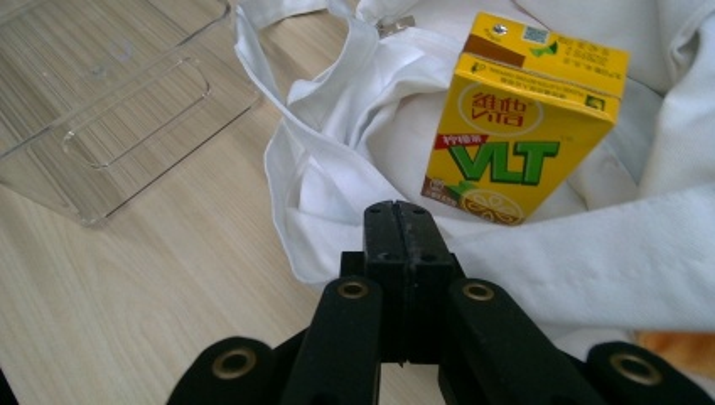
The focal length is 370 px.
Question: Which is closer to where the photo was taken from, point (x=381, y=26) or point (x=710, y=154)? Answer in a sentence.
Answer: Point (x=710, y=154) sits closer.

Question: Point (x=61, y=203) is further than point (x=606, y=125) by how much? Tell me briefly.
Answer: by 11.4 cm

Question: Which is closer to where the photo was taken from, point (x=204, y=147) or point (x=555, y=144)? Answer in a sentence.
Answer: Point (x=555, y=144) sits closer.

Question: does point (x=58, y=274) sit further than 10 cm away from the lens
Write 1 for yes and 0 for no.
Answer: 1

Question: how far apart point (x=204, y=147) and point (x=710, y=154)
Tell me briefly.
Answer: Around 28.4 cm, point to point.

